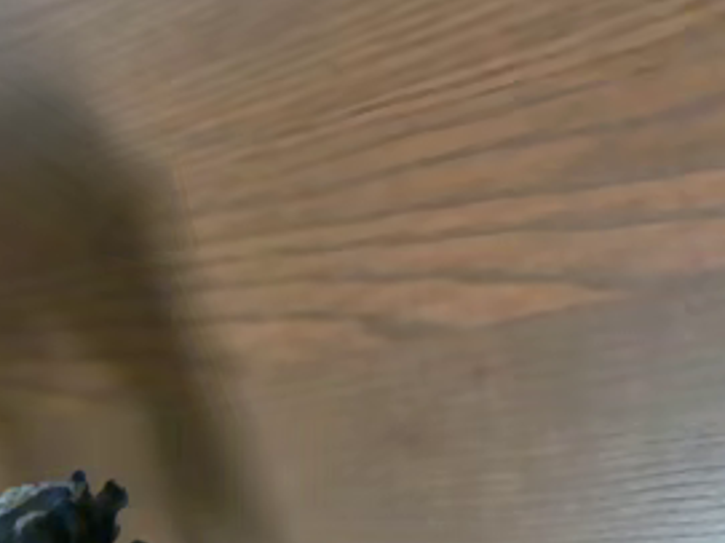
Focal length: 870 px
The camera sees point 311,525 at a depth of 357mm.
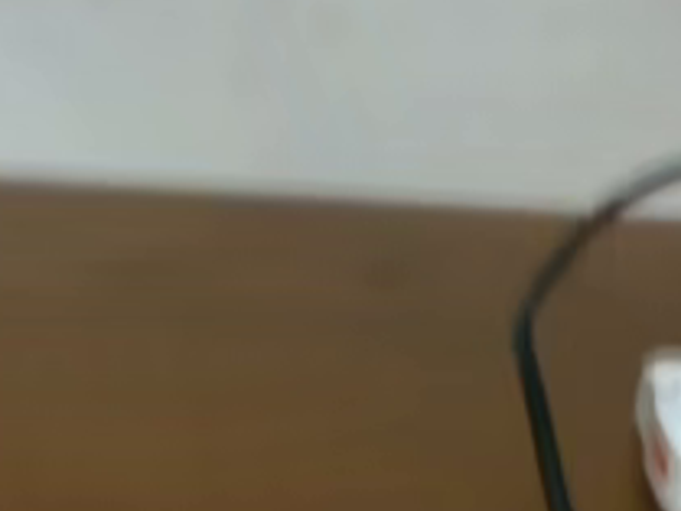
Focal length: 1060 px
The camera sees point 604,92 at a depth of 605mm.
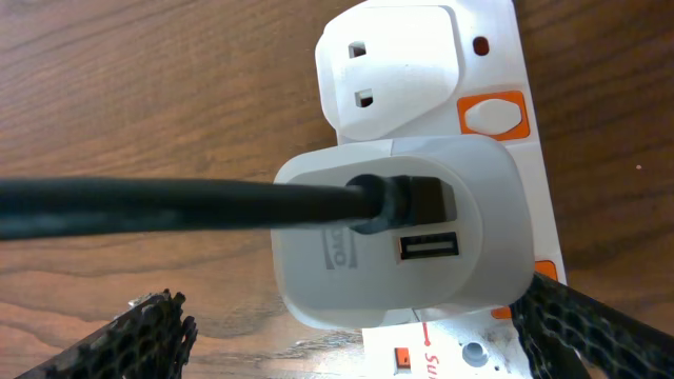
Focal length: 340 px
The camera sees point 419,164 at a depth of 80mm.
